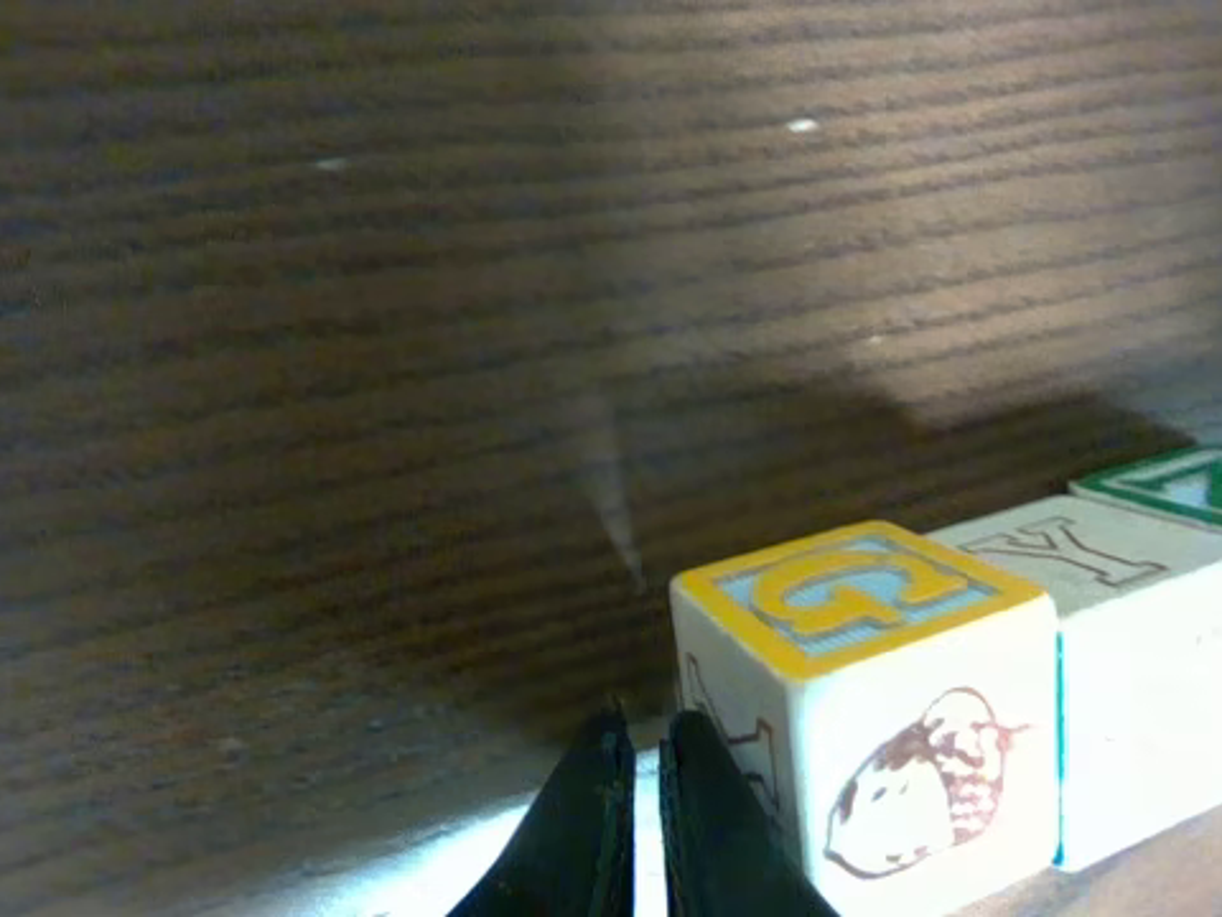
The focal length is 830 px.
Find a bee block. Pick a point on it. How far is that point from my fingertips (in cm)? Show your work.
Where the fingertips would meet: pixel (639, 753), depth: about 9.5 cm
Bee block: pixel (864, 645), depth: about 7.5 cm
Forward = object depth - fingertip depth = 7.5 - 9.5 = -2.0 cm
Right of the fingertips: about 2.1 cm
Down from the fingertips: about -1.7 cm
Total distance = sqrt(forward^2 + right^2 + down^2) = sqrt((-2.0)^2 + 2.1^2 + (-1.7)^2) = 3.4 cm
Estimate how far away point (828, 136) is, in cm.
9.4
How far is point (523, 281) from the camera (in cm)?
8.5
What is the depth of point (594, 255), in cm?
8.7
